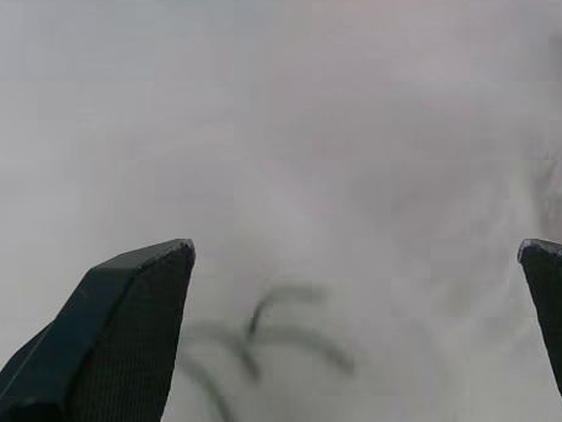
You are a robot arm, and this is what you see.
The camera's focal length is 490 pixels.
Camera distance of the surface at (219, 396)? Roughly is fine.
0.19 meters.
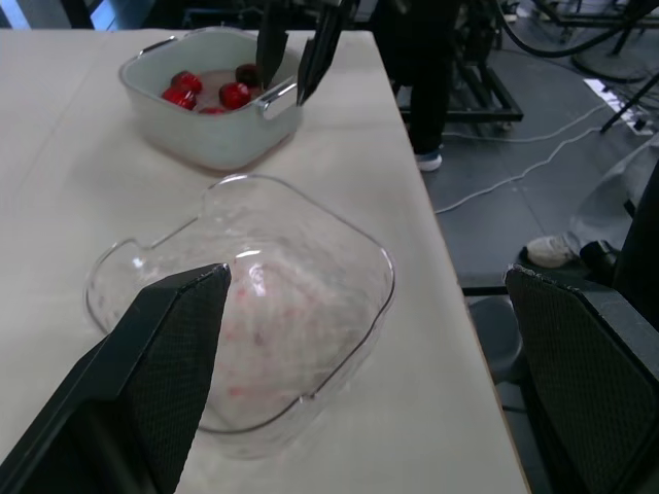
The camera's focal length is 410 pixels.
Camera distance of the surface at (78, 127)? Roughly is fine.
0.44 meters.
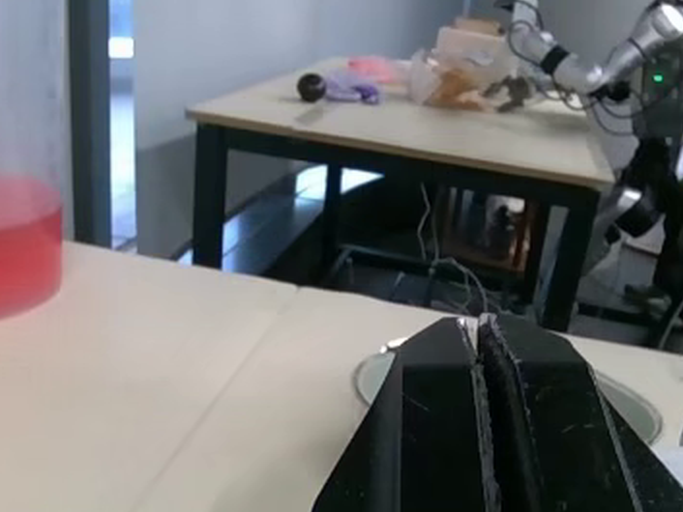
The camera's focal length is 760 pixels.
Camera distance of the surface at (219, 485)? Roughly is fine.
0.45 meters.
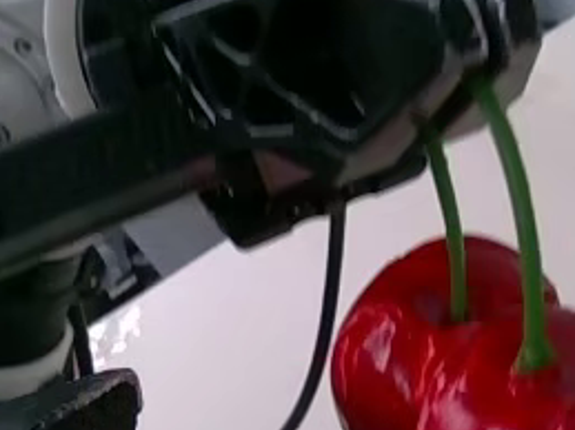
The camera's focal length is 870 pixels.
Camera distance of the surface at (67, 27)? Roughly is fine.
0.15 meters.
